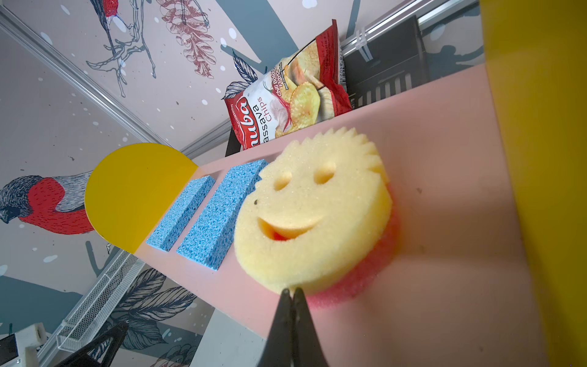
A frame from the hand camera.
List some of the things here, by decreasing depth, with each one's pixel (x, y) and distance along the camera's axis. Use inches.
red chips bag: [306, 88]; 12.1 in
blue sponge: [168, 231]; 11.7 in
blue sponge: [207, 244]; 7.8 in
yellow smiley sponge: [315, 212]; 4.3 in

